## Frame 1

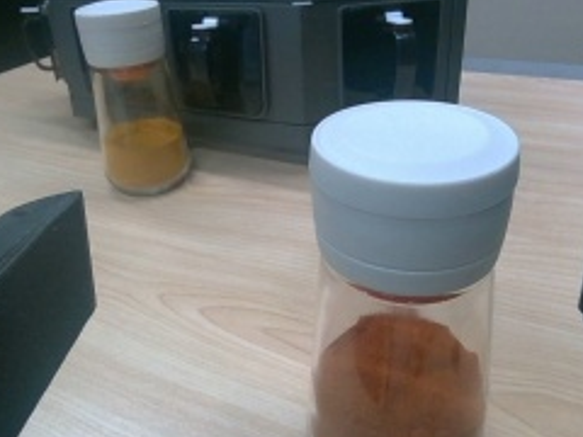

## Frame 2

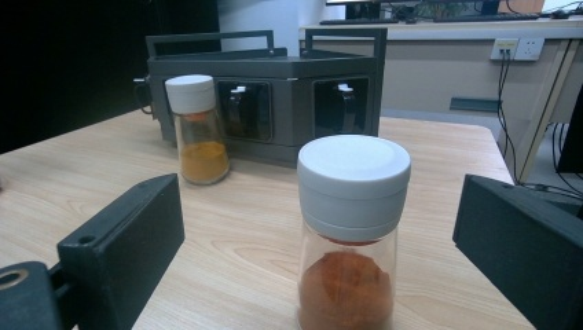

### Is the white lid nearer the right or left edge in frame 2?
left

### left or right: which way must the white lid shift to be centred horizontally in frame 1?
left

